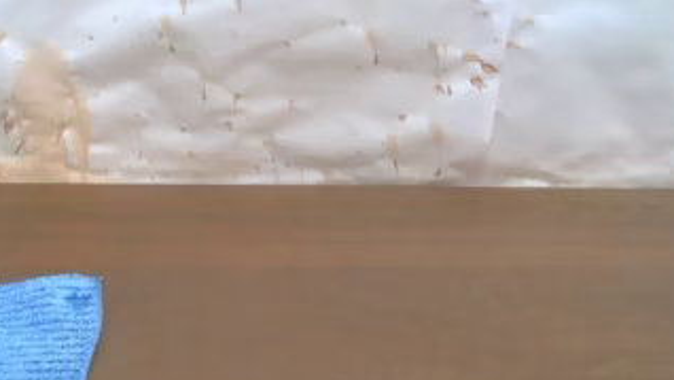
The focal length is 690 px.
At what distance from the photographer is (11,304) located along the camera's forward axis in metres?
0.403

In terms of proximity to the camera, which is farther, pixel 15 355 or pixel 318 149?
pixel 318 149

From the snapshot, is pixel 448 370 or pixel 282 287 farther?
pixel 282 287

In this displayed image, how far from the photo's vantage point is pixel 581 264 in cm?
54.6

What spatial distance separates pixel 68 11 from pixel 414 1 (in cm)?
28.3

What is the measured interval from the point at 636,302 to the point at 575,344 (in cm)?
8.3

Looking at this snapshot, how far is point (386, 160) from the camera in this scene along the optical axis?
0.646 m

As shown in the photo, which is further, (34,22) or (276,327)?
(34,22)

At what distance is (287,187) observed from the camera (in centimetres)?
62.5

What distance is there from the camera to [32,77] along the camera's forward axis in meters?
0.561

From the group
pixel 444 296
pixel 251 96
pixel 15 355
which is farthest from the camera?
pixel 251 96

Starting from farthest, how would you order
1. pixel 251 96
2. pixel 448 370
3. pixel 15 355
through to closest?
1. pixel 251 96
2. pixel 448 370
3. pixel 15 355

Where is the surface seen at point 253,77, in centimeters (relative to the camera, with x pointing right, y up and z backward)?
(-7.3, 9.5, -59.8)

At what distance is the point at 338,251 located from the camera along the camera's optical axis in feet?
1.727

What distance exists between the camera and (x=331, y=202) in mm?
604

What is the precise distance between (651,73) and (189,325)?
0.483 m

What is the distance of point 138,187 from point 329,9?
222mm

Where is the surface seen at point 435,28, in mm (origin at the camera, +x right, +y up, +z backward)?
(80, 134, -612)

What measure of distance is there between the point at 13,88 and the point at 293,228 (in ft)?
0.866

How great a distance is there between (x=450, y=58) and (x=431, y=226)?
149 millimetres

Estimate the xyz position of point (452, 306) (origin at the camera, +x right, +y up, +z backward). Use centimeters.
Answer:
(7.7, -7.9, -47.1)

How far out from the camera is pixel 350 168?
2.106 feet

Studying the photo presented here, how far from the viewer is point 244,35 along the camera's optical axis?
1.914ft
